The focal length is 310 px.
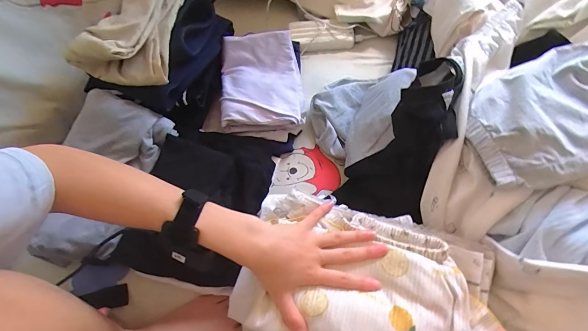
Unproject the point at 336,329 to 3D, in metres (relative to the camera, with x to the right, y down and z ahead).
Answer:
(0.047, 0.182, 0.341)

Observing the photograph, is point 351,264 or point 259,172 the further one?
point 259,172

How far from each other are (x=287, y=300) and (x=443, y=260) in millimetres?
192

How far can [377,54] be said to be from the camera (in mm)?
646

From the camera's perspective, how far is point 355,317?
1.137 ft

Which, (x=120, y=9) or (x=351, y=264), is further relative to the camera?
(x=120, y=9)

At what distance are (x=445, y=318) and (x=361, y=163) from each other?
0.237 metres

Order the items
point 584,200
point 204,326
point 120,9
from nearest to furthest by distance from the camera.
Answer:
point 584,200 < point 204,326 < point 120,9

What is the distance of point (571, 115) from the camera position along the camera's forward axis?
0.364 metres

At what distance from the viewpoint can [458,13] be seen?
49.1 cm

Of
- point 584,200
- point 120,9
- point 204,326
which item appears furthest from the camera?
point 120,9

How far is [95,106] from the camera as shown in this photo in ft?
1.462

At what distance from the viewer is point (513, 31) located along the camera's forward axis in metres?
0.469

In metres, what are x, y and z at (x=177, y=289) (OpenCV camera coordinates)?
(-0.184, 0.196, 0.485)

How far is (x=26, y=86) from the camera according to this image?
0.480m

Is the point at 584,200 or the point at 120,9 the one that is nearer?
the point at 584,200

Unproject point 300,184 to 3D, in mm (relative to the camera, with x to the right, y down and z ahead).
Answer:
(12, 32, 533)

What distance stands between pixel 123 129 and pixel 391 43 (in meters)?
0.535

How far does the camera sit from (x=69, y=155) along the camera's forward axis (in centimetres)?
29.9

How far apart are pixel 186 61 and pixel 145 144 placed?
0.149 metres

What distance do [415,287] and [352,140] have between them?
243 mm

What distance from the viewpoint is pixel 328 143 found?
1.756 ft

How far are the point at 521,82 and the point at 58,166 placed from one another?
539mm
